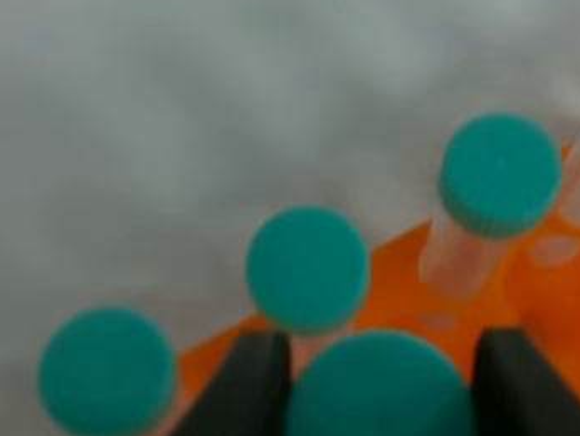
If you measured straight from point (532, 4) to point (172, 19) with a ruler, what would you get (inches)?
4 inches or so.
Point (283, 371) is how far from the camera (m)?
Maybe 0.11 meters.
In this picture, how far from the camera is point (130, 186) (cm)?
28 centimeters.
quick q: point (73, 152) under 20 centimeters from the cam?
No.
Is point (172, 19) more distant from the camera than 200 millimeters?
Yes.
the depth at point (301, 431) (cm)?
About 11 centimeters.
